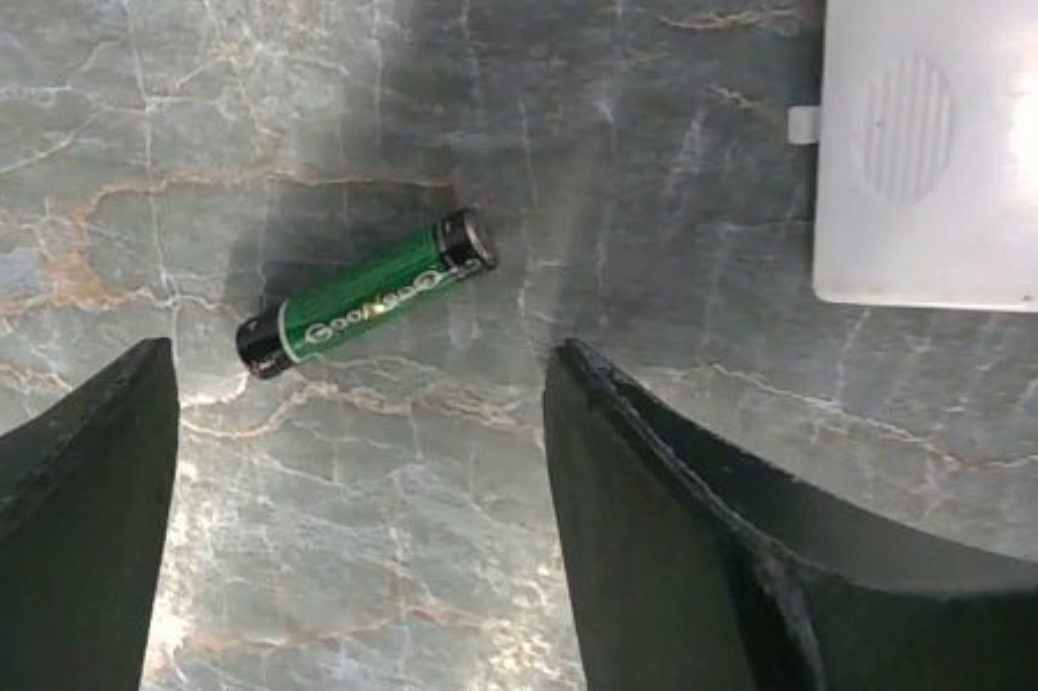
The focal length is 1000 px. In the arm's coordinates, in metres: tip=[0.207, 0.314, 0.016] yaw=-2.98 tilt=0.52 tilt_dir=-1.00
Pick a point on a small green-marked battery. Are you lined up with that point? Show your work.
Small green-marked battery: at (447, 253)
Going straight down, the gripper lands at: (366, 346)
Error right in the picture ≈ 0.012 m
Error up in the picture ≈ 0.016 m
Picture right, in the arm's axes = (cos(yaw), sin(yaw)) = (cos(-2.98), sin(-2.98)) = (-0.987, -0.161)
Picture up, in the arm's axes = (-sin(yaw), cos(yaw)) = (0.161, -0.987)
Move = error right × picture right + error up × picture up = 0.012 × (-0.987, -0.161) + 0.016 × (0.161, -0.987) = (-0.009, -0.018) m
New position = tip + move = (0.207, 0.314) + (-0.009, -0.018) = (0.198, 0.296) m
Distance to move = √((-0.009)² + (-0.018)²) = 0.02012 m
Lined up (within 0.02 m)? 0.02012 ≥ 0.02, so no
